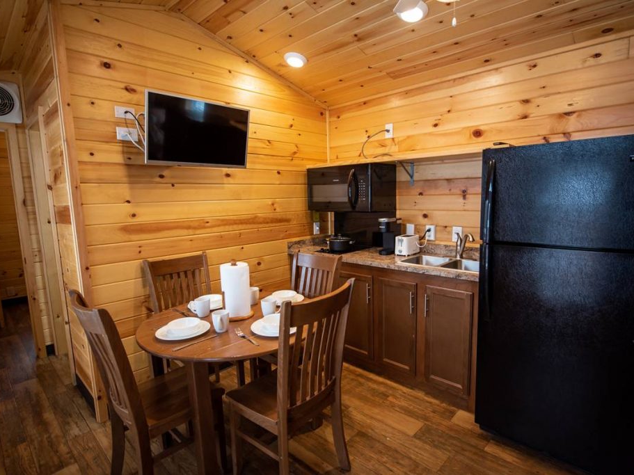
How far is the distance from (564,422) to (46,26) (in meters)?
3.57

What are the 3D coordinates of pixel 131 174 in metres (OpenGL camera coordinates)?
(-1.21, 0.41, -2.29)

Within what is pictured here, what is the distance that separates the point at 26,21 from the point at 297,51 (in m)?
1.72

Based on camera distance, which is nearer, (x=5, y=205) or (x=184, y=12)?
(x=184, y=12)

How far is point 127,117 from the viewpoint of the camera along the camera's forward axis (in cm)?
224

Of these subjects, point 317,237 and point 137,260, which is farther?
point 317,237

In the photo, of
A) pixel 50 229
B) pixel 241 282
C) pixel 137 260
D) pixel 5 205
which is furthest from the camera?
pixel 5 205

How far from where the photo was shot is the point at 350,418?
2.17 m

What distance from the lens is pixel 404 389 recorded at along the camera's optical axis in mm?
2476

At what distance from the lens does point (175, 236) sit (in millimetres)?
2498

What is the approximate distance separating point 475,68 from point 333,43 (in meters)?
1.05

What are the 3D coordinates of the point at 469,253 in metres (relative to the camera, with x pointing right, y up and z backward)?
(1.17, -0.12, -2.59)

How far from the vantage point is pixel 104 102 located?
2.15 m

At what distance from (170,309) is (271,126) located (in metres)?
1.76

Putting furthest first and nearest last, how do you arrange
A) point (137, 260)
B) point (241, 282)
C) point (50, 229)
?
point (50, 229) → point (137, 260) → point (241, 282)

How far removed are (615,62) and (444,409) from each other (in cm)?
237

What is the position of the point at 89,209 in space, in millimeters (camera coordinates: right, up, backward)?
(-1380, 169, -2124)

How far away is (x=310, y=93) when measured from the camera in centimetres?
328

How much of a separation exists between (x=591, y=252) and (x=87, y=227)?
271cm

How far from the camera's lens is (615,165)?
1.44m

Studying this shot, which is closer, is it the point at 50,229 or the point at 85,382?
the point at 85,382

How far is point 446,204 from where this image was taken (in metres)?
2.75

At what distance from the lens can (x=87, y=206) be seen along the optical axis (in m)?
2.12
